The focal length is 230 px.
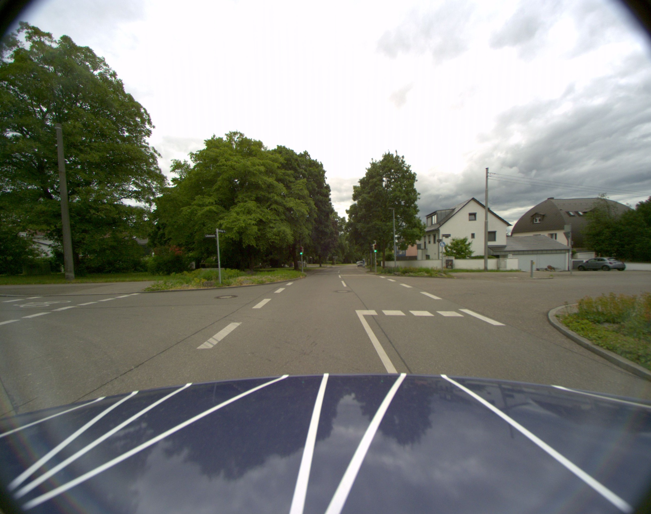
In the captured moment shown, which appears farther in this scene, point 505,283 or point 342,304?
point 505,283

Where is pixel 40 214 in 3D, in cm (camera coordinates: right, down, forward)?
(-1695, -263, 1353)

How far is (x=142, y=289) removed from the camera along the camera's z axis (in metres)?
12.1

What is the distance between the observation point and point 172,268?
22923mm

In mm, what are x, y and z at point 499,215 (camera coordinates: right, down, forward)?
(21449, -5428, 28321)

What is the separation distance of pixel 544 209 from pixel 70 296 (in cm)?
5502

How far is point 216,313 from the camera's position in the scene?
271 inches

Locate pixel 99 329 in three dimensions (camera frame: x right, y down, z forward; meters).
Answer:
(-5.63, 1.73, 5.66)

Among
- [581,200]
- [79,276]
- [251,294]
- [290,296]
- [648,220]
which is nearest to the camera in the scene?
[290,296]

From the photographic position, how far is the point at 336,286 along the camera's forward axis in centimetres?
1315

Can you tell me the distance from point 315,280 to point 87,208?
15.0 meters

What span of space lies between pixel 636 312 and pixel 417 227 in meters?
23.2

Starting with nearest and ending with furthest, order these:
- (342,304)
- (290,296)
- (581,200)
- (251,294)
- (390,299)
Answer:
1. (342,304)
2. (390,299)
3. (290,296)
4. (251,294)
5. (581,200)

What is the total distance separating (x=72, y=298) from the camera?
9452mm

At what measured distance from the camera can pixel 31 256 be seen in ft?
60.8

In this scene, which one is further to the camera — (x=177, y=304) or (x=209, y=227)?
(x=209, y=227)

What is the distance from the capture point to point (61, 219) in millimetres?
14288

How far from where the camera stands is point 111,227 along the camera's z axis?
58.0 feet

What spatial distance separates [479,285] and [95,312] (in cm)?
1655

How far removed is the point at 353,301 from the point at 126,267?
2817 centimetres

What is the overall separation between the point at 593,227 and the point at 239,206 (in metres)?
44.7

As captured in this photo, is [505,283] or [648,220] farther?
[648,220]

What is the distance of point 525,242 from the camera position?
2922 centimetres
